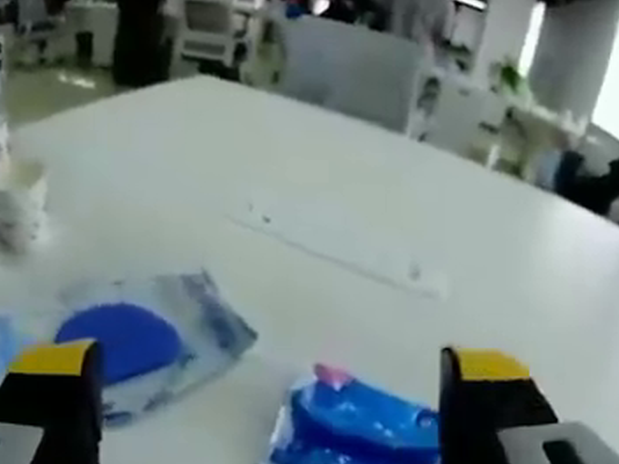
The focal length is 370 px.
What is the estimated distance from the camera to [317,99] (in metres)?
1.19

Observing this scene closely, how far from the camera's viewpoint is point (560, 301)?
1.521 feet

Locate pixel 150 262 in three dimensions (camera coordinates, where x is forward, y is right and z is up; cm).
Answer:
(35.8, -16.2, -3.5)

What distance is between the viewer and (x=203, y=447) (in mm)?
224

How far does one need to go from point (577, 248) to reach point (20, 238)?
906 mm

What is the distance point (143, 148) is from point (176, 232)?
23.3cm

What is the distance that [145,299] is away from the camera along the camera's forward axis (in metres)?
0.30

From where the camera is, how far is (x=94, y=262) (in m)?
0.33

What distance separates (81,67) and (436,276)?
444.7 cm

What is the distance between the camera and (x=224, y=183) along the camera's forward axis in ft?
1.71

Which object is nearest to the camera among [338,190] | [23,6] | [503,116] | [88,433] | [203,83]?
[88,433]

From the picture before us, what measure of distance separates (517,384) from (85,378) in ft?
0.36

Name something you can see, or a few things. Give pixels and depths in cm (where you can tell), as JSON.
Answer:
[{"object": "blue packet", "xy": [363, 435], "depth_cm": 23.7}, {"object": "clear packet", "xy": [125, 347]}]

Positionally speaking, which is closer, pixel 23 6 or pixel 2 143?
pixel 2 143

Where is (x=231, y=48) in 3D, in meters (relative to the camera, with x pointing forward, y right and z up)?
(2.543, -0.575, 1.392)

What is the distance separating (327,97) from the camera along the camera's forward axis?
1.18 metres

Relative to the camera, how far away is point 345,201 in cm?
56.3

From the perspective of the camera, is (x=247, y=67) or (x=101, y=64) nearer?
(x=247, y=67)
